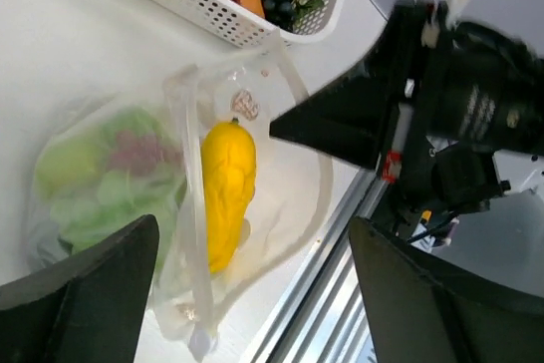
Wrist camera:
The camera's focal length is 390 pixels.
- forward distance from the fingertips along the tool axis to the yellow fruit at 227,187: 10.0 centimetres
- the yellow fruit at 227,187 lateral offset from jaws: 2.4 centimetres to the left
